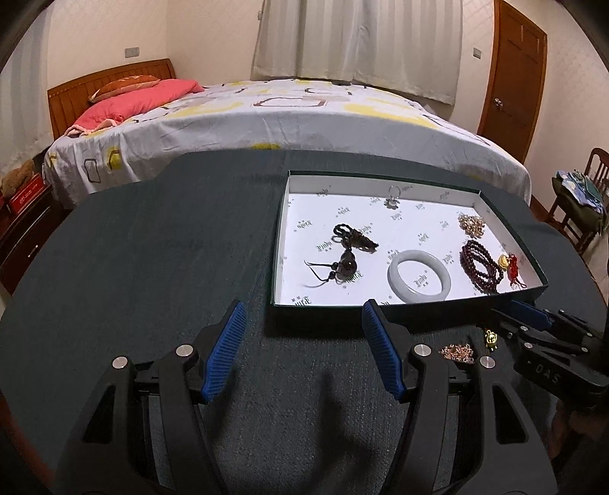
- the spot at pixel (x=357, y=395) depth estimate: 14.1 cm.
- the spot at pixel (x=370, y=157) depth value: 49.3 cm.
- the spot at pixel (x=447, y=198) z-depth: 32.7 cm.
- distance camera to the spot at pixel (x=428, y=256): 23.2 cm.
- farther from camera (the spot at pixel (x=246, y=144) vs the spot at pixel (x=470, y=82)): The spot at pixel (x=470, y=82).
